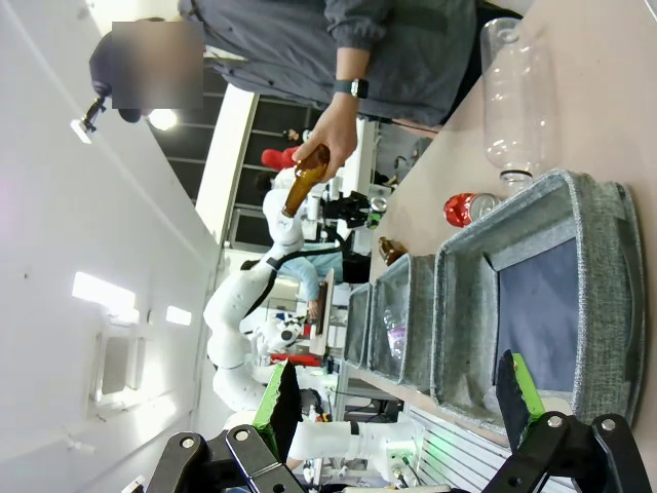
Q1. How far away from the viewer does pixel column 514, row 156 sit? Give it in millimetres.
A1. 352 millimetres

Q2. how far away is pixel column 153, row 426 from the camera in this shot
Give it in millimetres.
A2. 3643 millimetres

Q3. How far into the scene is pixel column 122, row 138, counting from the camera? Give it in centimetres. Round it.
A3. 261 centimetres

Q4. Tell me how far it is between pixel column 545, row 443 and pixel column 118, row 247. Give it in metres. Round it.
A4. 3.25 metres

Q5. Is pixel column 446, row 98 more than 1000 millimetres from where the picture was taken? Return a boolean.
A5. False

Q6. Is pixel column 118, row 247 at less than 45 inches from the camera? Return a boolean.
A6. False

